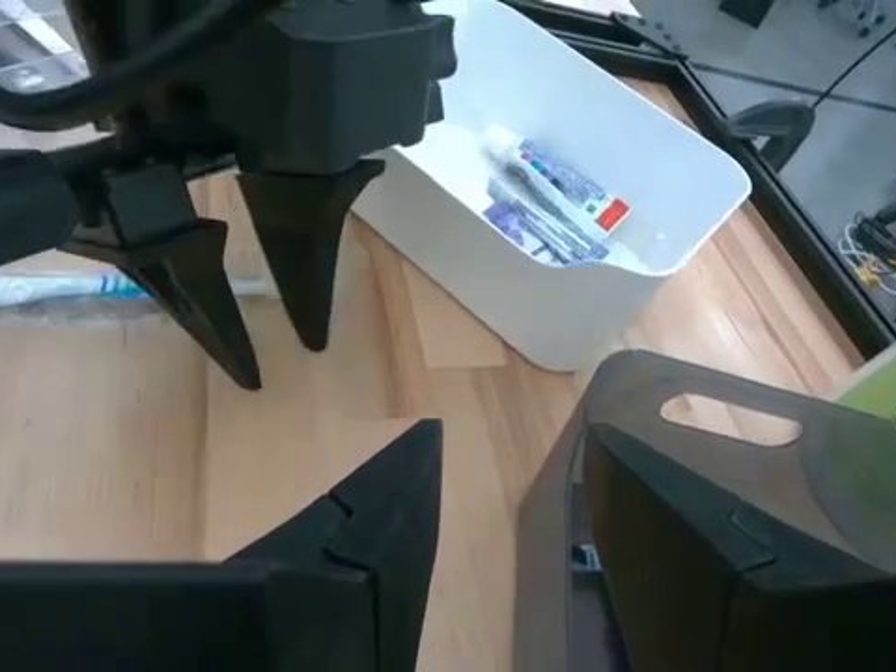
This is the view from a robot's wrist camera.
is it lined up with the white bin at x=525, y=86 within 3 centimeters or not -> No.
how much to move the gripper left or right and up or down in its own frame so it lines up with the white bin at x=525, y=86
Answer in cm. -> Right 2.2 centimeters; up 7.0 centimeters.
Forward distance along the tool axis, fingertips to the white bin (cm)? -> ~28.9 centimeters.
